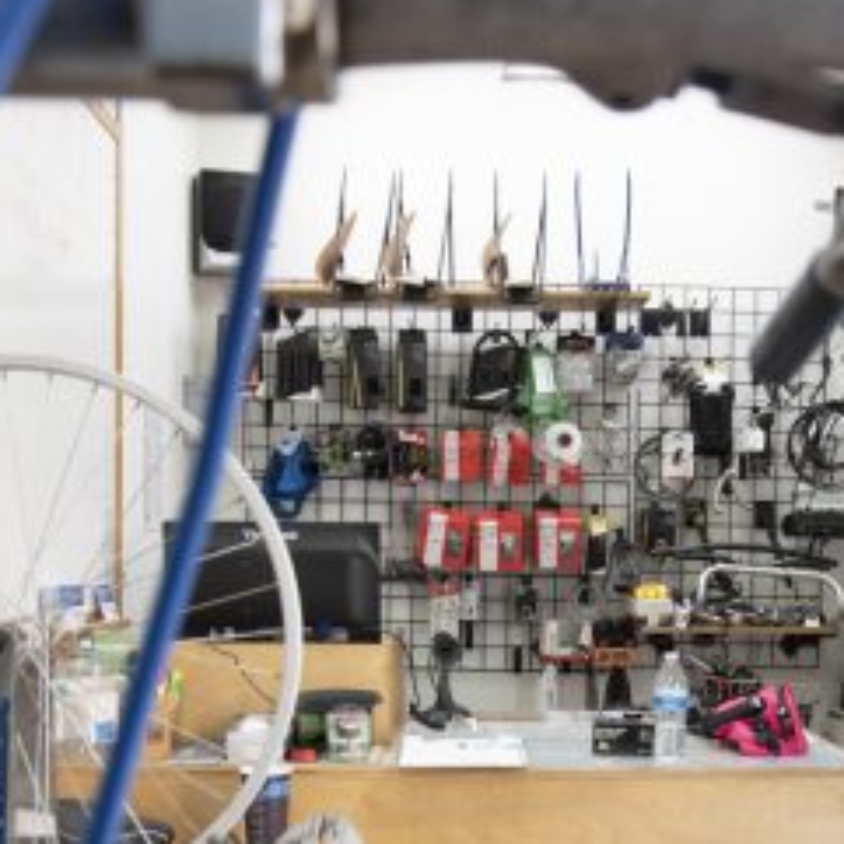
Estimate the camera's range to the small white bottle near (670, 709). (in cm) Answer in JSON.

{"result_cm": 202.3}

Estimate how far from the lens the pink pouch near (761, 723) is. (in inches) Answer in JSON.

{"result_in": 80.0}

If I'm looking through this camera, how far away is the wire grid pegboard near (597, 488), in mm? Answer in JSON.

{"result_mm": 2708}

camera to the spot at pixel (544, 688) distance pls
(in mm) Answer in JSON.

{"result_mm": 2621}

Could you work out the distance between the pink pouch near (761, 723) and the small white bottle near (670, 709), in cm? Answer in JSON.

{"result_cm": 17.6}

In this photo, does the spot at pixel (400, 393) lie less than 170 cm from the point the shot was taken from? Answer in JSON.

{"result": false}

